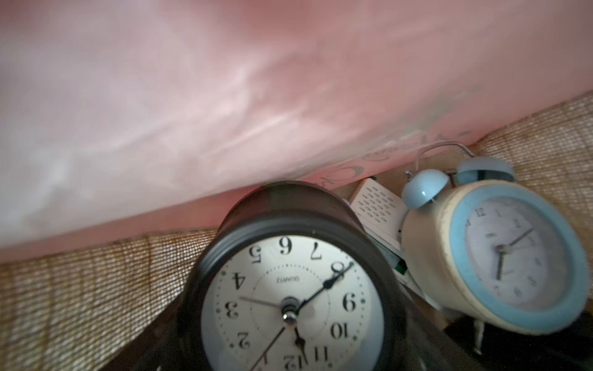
| fingertips to the teal alarm clock at (493, 248) along approach axis | 3 cm |
| fingertip-to-teal alarm clock at (493, 248) lateral offset | right by 12 cm |
